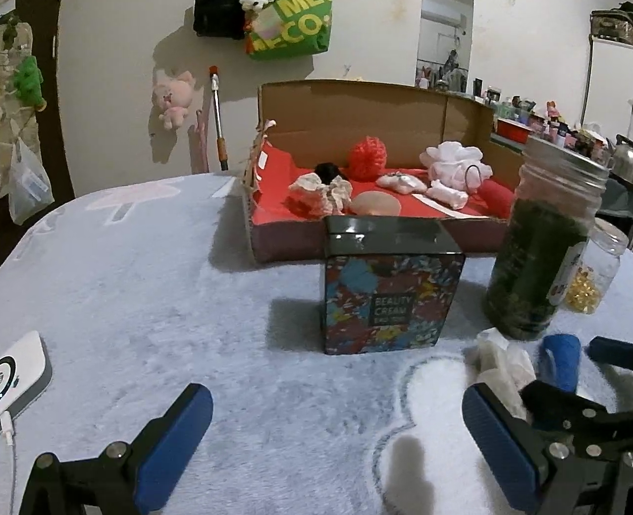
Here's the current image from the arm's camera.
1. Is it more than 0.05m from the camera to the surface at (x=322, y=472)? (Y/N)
Y.
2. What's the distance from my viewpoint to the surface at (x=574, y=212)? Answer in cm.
~12.1cm.
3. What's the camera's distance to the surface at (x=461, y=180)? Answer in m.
~0.376m.
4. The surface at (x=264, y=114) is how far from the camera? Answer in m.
~0.402m.
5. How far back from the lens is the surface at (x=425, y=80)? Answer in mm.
~1238mm.
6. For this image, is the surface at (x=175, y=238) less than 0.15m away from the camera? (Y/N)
N.
